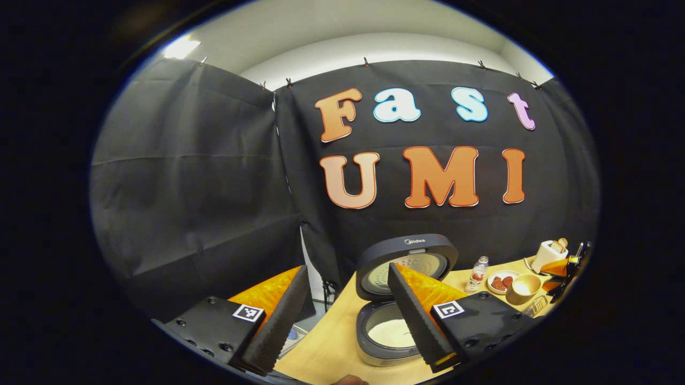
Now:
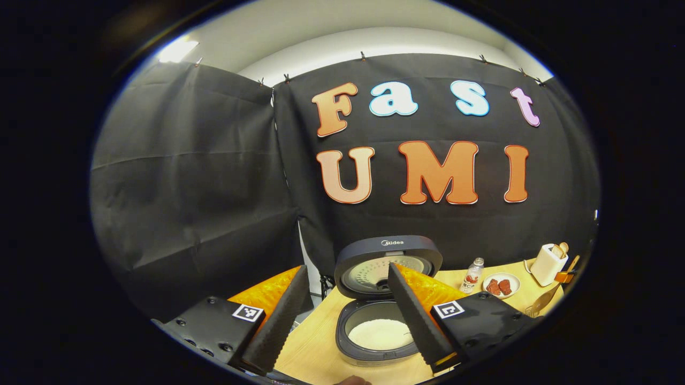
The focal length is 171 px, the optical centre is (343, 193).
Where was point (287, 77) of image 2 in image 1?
[289, 81]
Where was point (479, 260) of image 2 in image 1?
[484, 258]
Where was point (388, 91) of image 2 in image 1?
[392, 97]
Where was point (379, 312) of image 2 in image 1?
[395, 313]
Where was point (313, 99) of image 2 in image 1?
[317, 104]
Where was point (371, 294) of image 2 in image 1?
[386, 295]
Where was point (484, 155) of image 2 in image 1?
[484, 159]
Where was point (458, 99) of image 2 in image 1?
[458, 106]
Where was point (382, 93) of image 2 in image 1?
[386, 99]
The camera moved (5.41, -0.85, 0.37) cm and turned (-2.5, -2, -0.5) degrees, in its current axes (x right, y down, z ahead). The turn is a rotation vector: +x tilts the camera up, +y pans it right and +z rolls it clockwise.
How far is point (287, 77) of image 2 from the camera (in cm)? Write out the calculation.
Same point in image 1: (289, 81)
Lens distortion: too large to triangulate
Depth by eye ≈ 95.9 cm
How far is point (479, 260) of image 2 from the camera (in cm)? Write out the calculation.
Same point in image 1: (484, 258)
Lens distortion: too large to triangulate
Depth by eye ≈ 44.6 cm
